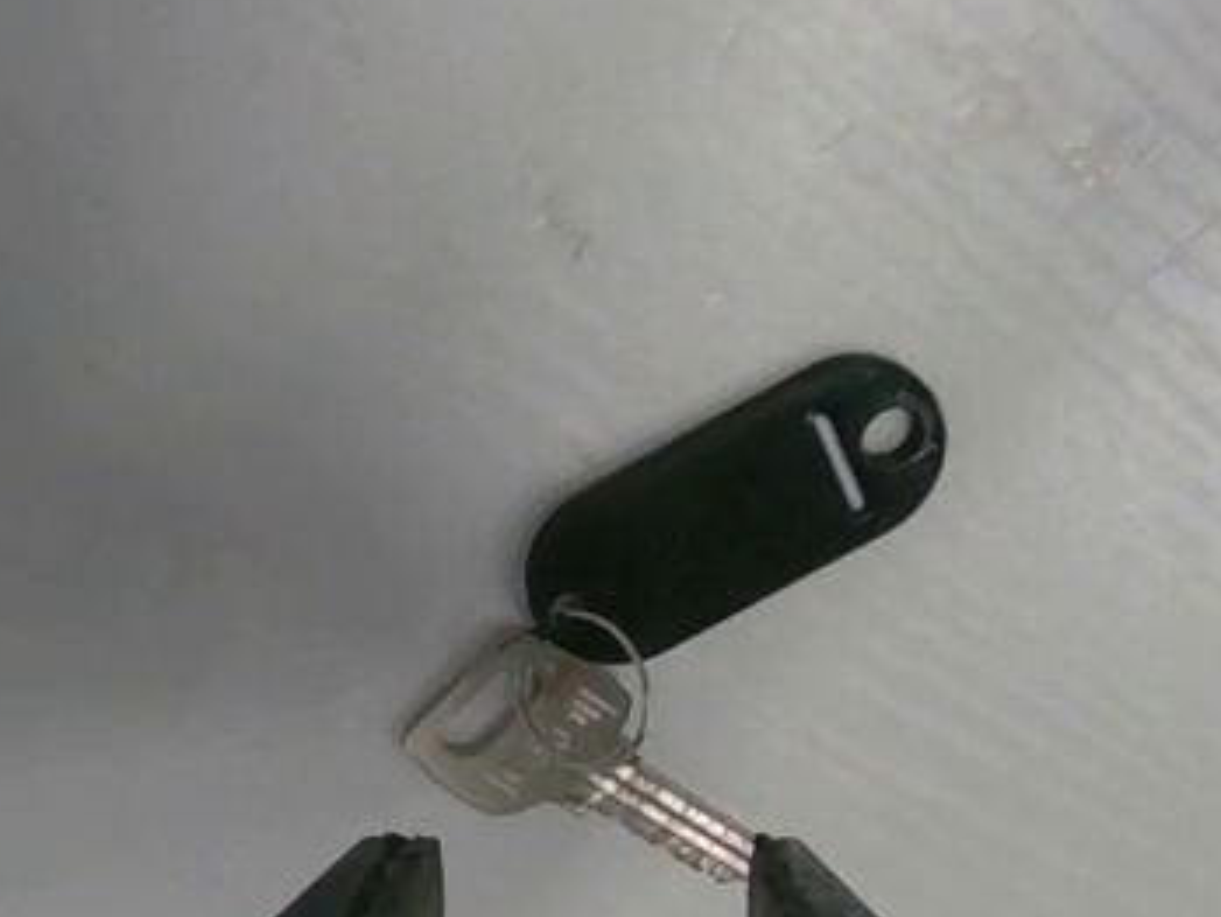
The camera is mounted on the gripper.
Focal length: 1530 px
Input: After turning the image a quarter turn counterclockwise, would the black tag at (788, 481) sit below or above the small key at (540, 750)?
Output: above
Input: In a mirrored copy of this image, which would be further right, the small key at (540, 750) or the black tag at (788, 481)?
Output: the small key
